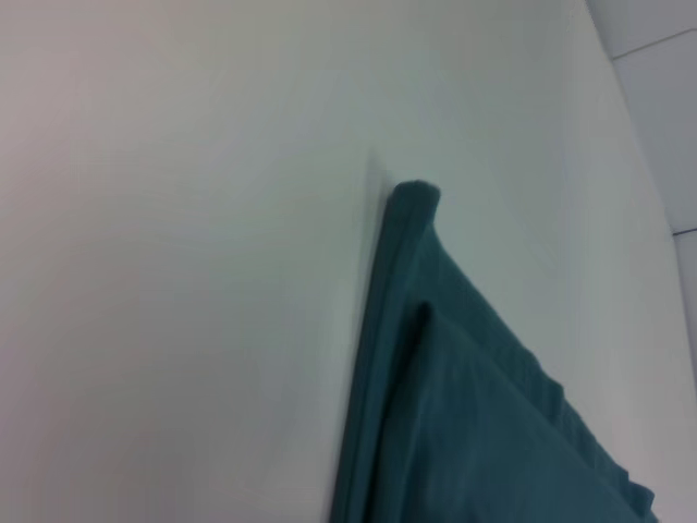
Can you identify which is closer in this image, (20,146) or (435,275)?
(20,146)

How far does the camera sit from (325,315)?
0.212m

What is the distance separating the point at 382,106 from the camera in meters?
0.284

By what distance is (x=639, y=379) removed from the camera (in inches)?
25.22

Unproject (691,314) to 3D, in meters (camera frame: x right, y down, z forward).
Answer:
(0.556, 0.077, 1.067)

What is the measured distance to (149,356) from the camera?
0.149m

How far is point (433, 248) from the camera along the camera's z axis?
285 mm

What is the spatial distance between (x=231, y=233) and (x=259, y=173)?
26 millimetres

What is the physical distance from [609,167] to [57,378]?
0.740 metres

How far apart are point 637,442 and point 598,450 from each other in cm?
15.6

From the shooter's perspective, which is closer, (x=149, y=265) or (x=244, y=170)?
(x=149, y=265)

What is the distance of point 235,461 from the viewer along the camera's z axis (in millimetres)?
165

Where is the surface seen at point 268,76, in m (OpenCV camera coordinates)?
(-0.023, -0.061, 0.214)

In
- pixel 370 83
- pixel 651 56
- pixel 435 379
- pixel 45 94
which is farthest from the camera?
pixel 651 56

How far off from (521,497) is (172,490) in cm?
18.6

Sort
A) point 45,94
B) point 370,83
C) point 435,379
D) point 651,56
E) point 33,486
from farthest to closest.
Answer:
point 651,56 > point 370,83 > point 435,379 > point 45,94 > point 33,486

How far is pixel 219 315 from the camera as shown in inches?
6.72

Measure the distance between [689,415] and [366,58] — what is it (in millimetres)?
789

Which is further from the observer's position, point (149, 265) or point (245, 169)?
point (245, 169)

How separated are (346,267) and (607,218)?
524mm

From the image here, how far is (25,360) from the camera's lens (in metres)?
0.124

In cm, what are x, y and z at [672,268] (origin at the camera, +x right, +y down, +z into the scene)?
(51.8, 0.4, 104.8)

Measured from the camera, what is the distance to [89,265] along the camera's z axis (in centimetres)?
14.0
